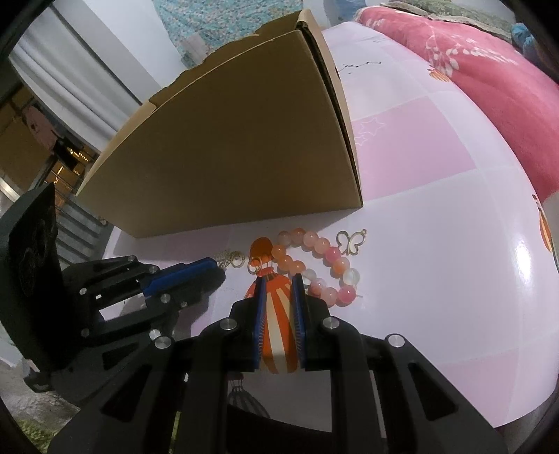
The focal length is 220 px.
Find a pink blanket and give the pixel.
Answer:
(471,62)

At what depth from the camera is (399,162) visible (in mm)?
128

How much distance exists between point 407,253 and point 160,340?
0.412 feet

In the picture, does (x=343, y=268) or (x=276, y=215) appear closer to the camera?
(x=343, y=268)

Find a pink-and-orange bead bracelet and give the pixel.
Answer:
[316, 244]

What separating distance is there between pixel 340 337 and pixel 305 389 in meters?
0.057

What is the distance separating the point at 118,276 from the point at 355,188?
0.172 meters

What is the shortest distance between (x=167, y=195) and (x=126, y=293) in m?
0.081

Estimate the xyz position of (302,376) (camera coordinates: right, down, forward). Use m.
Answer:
(0.014, 0.082, 0.101)

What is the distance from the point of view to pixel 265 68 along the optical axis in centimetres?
6.1

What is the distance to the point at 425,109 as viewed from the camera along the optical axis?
0.127 metres

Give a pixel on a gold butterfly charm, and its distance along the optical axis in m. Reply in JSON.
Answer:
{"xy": [350, 243], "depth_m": 0.126}

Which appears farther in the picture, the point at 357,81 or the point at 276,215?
the point at 357,81

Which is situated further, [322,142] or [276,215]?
[276,215]

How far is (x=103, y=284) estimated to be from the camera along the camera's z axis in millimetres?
115

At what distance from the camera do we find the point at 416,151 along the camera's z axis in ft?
0.397

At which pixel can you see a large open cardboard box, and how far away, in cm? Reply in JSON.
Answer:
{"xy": [227, 157], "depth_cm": 10.6}

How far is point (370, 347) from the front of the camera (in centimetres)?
6.5

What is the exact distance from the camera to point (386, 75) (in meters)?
0.179

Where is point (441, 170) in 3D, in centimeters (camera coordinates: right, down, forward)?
(10.4, -3.8, 10.4)

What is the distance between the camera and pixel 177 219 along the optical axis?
0.184 metres
